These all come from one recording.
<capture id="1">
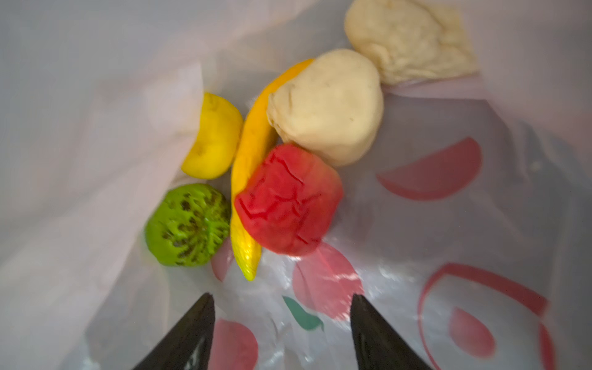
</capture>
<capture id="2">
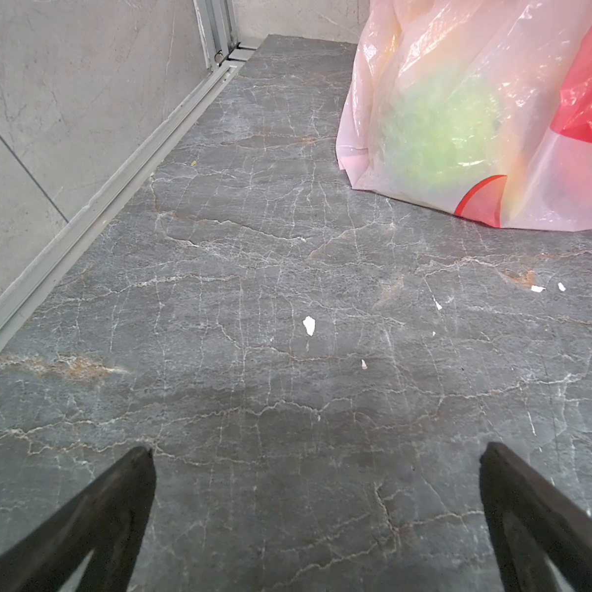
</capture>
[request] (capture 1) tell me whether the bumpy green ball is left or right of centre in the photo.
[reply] left
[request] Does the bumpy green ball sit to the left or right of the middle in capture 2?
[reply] right
